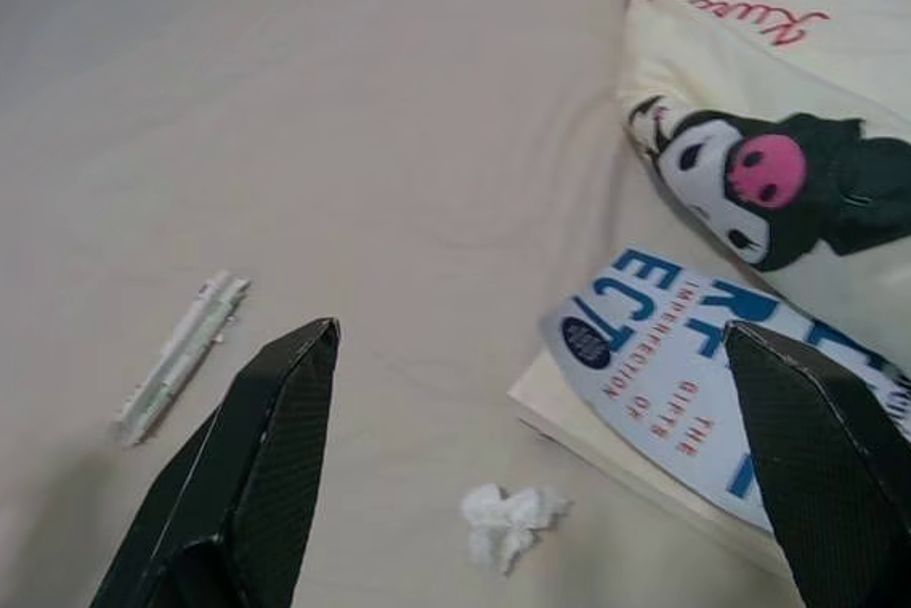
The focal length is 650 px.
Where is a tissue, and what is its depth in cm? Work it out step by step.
Location: (504, 523)
Edge pixels: (470, 552), (530, 488)
Size in the image = √((530 - 470)² + (552 - 488)²) = 88 px
Actual size ≈ 4.8 cm
Depth = focal length × actual size / size in the image = 650 × 4.8 / 88 = 35.5 cm
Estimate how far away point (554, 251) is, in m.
0.466
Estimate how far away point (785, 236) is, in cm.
34.1
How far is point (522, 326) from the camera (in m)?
0.433
